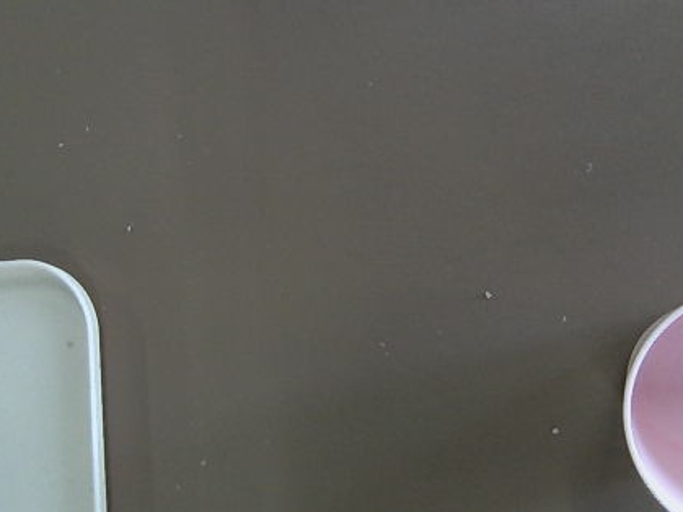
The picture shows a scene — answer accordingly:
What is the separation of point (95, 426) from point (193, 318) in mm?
66

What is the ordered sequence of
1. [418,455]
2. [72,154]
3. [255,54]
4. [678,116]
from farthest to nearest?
1. [72,154]
2. [255,54]
3. [418,455]
4. [678,116]

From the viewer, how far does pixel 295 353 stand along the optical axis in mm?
328

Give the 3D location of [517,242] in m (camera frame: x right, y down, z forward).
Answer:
(0.072, -0.006, 0.305)

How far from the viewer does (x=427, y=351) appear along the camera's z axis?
31.3 cm

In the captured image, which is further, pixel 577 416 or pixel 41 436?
pixel 41 436

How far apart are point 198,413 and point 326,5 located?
18.8cm

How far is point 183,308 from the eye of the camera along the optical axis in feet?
1.121

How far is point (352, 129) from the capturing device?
1.064 feet

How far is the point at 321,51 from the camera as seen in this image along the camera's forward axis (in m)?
0.329

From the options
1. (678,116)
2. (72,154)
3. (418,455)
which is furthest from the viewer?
(72,154)

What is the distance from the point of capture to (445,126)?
1.030 feet

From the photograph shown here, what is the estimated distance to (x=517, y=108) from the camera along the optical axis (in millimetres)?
307

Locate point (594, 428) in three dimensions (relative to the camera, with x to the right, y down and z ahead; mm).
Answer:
(101, 69, 295)

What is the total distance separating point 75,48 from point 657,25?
258mm

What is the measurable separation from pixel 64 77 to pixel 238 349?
15.3 centimetres

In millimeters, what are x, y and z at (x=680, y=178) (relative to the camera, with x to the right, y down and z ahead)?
(133, -30, 290)

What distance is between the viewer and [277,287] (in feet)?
1.085

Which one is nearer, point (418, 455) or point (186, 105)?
point (418, 455)

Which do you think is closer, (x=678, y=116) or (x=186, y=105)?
(x=678, y=116)

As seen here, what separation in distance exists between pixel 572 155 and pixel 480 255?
55 mm

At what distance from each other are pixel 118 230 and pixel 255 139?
0.252ft

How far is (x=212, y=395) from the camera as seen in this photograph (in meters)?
0.337
